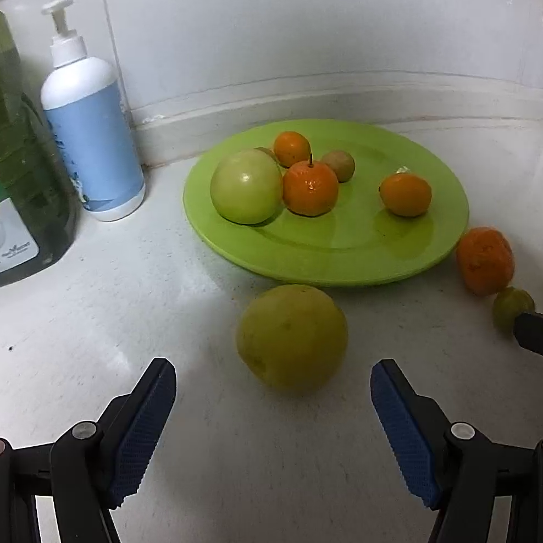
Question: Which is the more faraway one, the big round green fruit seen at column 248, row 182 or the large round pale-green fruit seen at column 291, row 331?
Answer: The big round green fruit.

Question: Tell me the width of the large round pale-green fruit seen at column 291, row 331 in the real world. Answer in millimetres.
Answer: 46 millimetres.

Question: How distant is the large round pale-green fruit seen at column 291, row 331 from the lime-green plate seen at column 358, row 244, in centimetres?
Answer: 10.9 centimetres.

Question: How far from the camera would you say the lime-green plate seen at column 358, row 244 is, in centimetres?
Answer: 21.8 centimetres.

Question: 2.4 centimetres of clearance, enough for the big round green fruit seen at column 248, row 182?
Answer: No.

